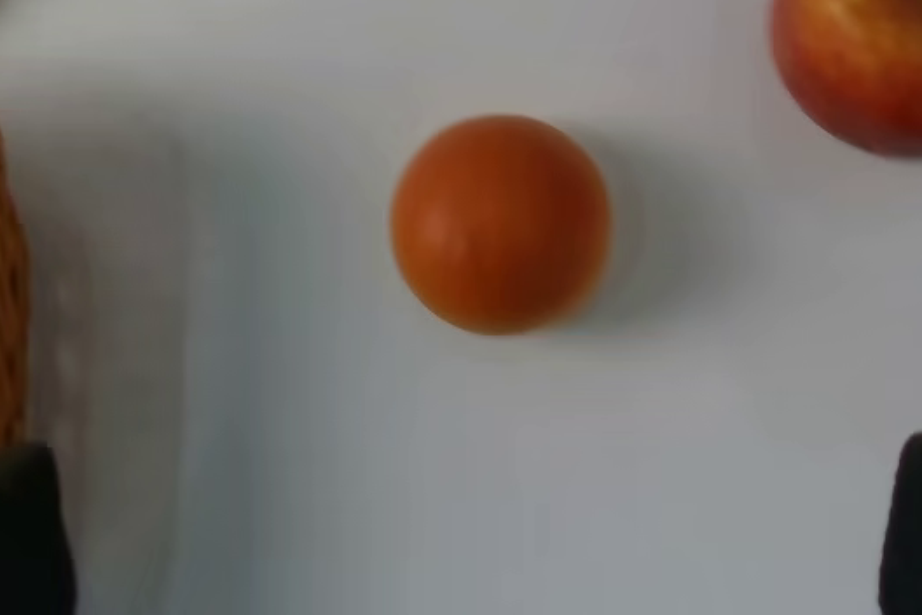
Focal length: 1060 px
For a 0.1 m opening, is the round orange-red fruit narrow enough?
yes
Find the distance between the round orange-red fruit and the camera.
0.315 m
